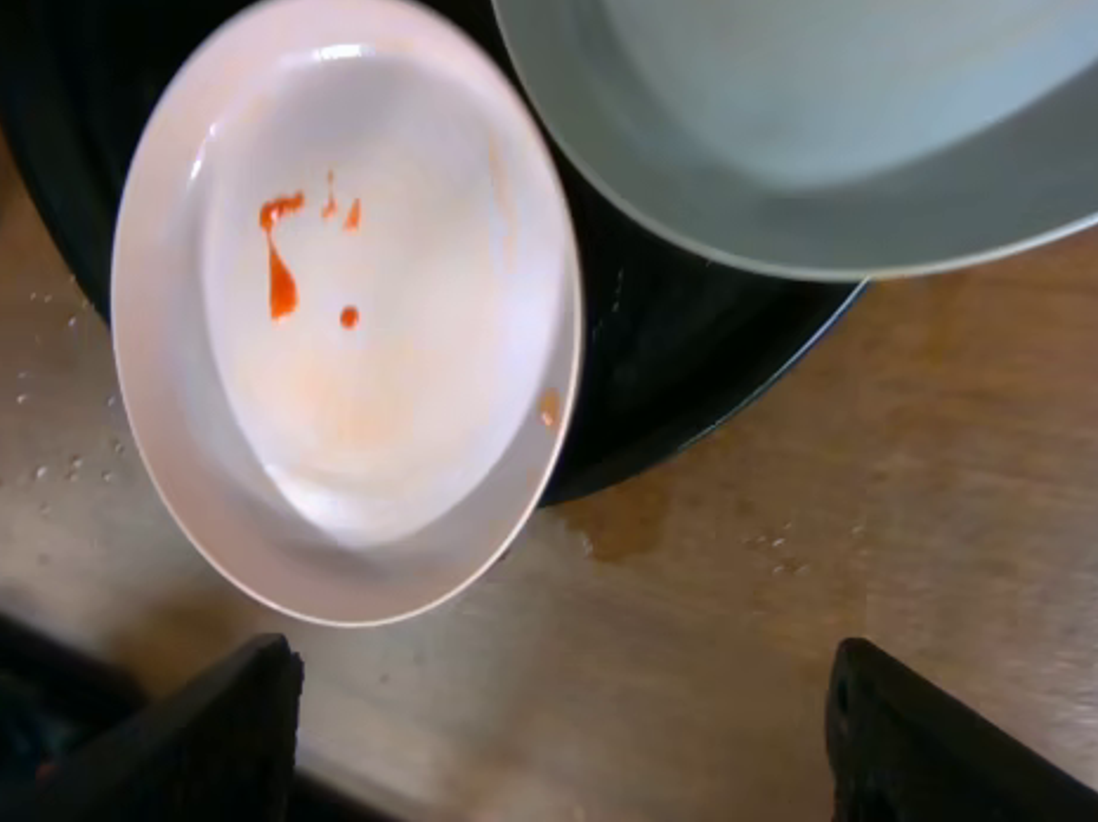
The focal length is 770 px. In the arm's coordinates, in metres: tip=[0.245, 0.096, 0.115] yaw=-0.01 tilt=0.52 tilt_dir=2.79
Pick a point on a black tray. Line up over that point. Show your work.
Black tray: pixel (697, 327)
Spot straight below the gripper: (787, 419)
Offset right in the picture ≈ -0.024 m
Offset up in the picture ≈ 0.024 m
Picture right, in the arm's axes = (cos(yaw), sin(yaw)) = (cos(-0.01), sin(-0.01)) = (1.000, -0.010)
Picture up, in the arm's axes = (-sin(yaw), cos(yaw)) = (0.010, 1.000)
Move = offset right × picture right + offset up × picture up = -0.024 × (1.000, -0.010) + 0.024 × (0.010, 1.000) = (-0.024, 0.024) m
Target = tip + move = (0.245, 0.096) + (-0.024, 0.024) = (0.221, 0.120) m
Distance to move = √((-0.024)² + 0.024²) = 0.034 m
Lined up before moving (within 0.02 m)? 0.034 ≥ 0.02, so no
